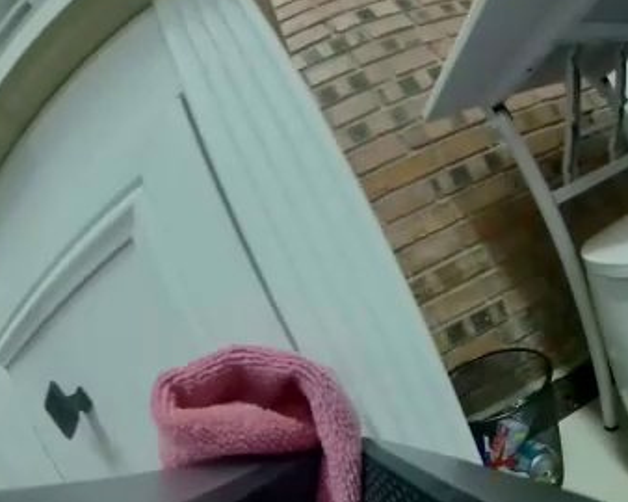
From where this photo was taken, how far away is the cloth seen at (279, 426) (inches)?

3.4 inches.

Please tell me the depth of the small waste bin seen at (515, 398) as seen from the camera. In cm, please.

49.0 centimeters.

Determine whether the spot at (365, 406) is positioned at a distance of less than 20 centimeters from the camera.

Yes.

